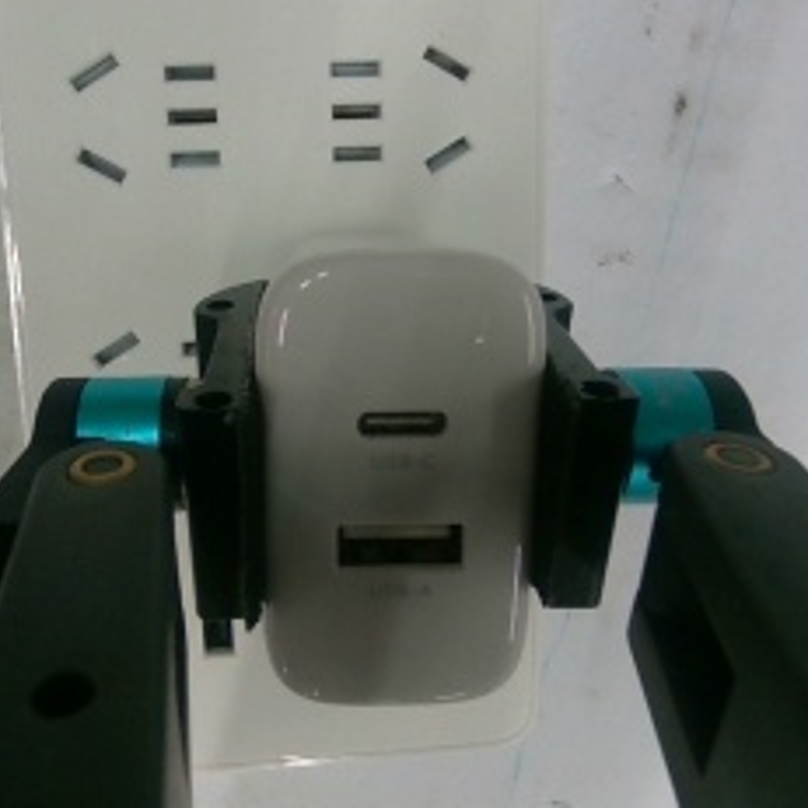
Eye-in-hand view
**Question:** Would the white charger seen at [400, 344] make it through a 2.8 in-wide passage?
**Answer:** yep

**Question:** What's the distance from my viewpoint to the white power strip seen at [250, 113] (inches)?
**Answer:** about 4.6 in

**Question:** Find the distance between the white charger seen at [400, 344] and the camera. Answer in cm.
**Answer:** about 9.1 cm

